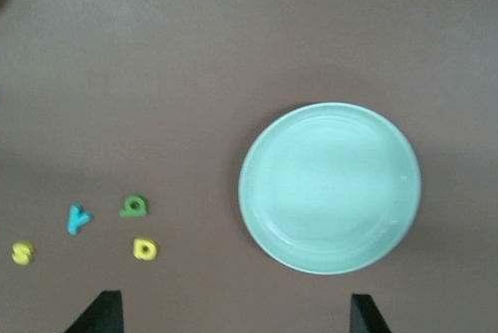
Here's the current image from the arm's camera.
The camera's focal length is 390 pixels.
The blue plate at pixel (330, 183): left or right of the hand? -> right
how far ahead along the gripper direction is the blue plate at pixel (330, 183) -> around 0.28 meters
